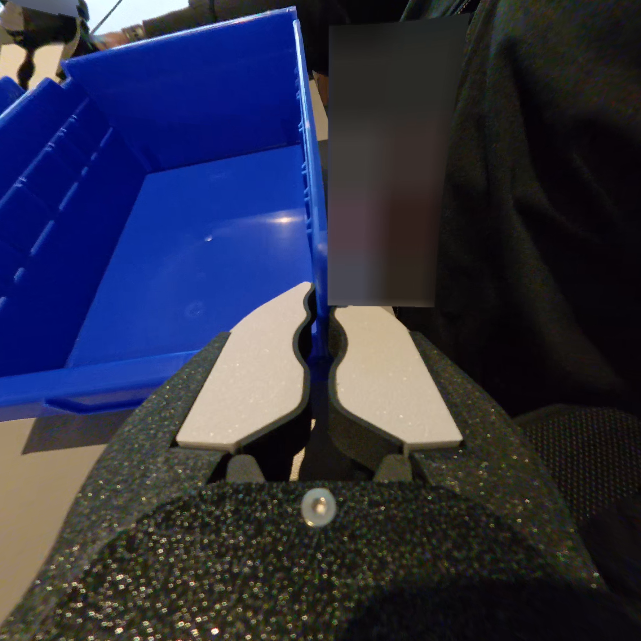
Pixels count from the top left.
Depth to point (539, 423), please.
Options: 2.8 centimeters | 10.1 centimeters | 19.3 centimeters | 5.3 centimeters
19.3 centimeters

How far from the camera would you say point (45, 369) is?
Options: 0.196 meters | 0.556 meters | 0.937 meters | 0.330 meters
0.196 meters

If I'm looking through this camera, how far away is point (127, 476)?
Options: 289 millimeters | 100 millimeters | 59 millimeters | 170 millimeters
59 millimeters

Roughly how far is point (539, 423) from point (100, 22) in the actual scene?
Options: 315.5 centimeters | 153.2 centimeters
153.2 centimeters

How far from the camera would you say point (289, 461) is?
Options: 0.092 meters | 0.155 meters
0.155 meters

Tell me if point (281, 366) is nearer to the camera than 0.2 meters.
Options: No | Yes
Yes

